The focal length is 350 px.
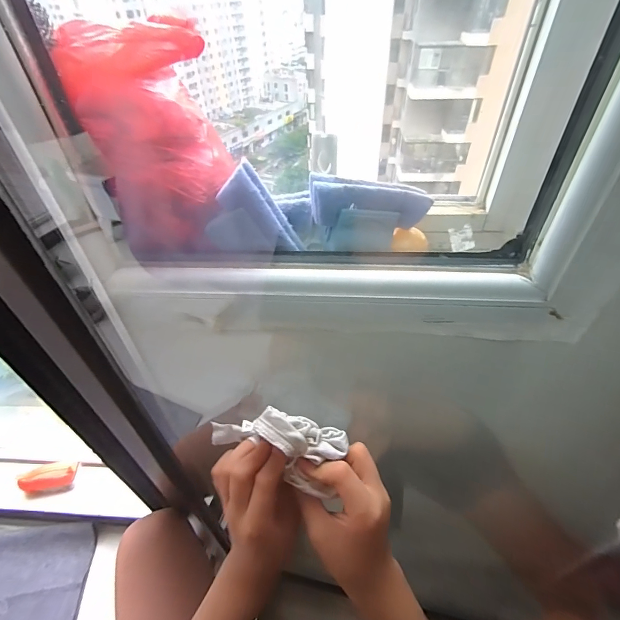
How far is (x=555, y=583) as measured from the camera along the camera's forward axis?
2.173 ft

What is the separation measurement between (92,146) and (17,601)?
101.4 centimetres

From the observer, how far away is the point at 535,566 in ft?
2.28

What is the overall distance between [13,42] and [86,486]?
998 mm

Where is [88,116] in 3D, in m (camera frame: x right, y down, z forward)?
(-0.180, -0.158, 0.286)

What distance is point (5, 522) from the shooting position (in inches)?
34.54

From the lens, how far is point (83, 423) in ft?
1.46

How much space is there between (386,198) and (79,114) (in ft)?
0.88

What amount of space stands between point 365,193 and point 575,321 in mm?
219

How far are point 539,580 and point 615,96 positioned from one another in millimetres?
846

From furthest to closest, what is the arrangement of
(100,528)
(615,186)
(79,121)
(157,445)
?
(100,528)
(157,445)
(79,121)
(615,186)

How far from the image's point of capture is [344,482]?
0.26 metres

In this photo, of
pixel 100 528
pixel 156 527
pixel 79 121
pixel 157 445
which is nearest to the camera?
pixel 79 121

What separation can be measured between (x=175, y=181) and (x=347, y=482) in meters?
0.29

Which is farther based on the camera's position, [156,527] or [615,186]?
[156,527]

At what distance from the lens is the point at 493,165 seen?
371 mm

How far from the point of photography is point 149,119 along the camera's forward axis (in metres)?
0.30

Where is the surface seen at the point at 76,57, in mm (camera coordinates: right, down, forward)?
(-170, -184, 256)

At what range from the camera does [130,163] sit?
329 millimetres

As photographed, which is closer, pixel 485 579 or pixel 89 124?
pixel 89 124

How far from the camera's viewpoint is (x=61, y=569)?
81.7cm

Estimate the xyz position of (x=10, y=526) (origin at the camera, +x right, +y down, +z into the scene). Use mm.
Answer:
(-746, 540, 877)

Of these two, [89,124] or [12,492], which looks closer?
[89,124]
